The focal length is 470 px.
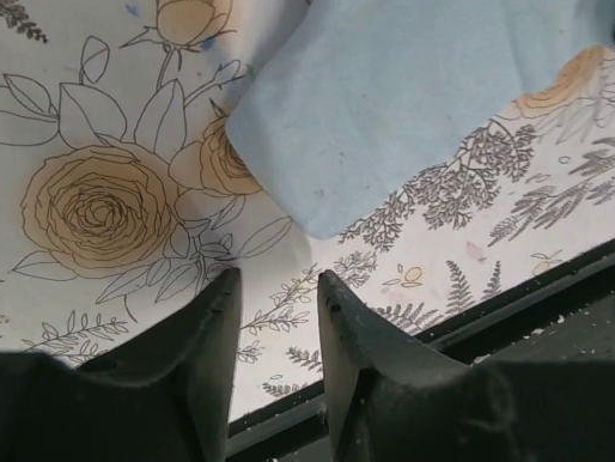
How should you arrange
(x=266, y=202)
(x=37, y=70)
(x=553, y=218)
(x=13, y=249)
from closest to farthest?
(x=37, y=70)
(x=13, y=249)
(x=266, y=202)
(x=553, y=218)

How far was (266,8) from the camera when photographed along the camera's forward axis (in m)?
0.108

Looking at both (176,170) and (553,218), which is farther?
(553,218)

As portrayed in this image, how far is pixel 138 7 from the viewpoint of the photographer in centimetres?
9.8

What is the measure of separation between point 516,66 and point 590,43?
0.025m

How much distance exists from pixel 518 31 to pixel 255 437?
19.1 centimetres

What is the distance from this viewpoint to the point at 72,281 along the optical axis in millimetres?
129

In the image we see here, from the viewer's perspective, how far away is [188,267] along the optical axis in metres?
0.142

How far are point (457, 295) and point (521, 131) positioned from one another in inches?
2.97

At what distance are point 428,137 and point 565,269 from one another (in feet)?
0.439

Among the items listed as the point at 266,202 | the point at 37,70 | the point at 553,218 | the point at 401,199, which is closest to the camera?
the point at 37,70

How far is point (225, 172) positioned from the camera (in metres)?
0.129

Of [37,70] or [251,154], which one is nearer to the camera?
[37,70]

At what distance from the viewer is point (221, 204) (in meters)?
0.134

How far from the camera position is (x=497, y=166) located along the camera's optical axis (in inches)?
6.69

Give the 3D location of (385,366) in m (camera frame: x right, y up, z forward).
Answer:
(0.012, -0.022, 0.076)

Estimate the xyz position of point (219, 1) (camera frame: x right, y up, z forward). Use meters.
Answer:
(-0.020, 0.052, 0.103)

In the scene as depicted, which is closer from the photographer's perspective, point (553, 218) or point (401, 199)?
point (401, 199)

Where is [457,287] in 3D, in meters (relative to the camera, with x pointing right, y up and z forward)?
(0.064, -0.024, 0.202)

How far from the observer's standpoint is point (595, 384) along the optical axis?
0.034m

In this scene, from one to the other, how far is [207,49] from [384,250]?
96 mm

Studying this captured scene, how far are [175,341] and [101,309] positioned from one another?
64 millimetres

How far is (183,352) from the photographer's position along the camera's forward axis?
82mm
